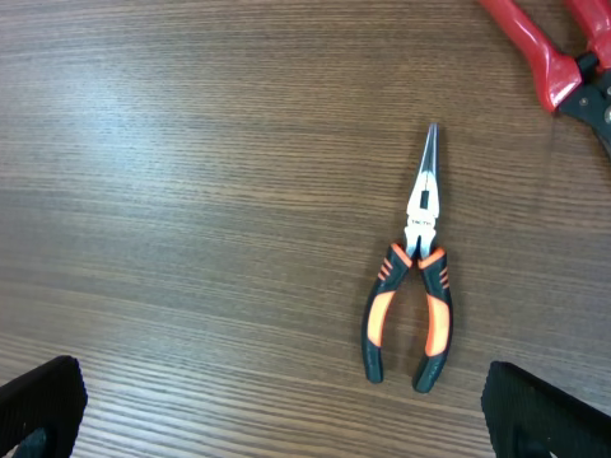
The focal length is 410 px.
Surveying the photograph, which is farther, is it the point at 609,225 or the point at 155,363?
the point at 155,363

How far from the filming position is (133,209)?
0.305 metres

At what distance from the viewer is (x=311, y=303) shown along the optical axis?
0.284 m

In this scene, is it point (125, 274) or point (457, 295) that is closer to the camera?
point (457, 295)

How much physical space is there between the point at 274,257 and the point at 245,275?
2.5cm

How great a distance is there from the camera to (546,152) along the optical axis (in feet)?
0.823

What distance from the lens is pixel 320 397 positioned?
288 mm

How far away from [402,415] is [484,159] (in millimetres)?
174

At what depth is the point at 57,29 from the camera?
308 mm

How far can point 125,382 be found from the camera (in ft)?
1.039

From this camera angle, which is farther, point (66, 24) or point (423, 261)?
point (66, 24)

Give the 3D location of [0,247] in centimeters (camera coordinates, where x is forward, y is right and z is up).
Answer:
(33.1, -25.7, -1.6)

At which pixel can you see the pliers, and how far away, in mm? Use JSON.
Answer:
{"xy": [437, 277], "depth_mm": 252}

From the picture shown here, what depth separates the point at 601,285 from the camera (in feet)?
0.821

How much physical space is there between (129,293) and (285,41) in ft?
0.712

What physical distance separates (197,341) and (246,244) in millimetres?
83

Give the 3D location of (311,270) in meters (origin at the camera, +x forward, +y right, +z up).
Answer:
(0.283, 0.003, -0.028)

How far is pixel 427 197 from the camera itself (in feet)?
0.830
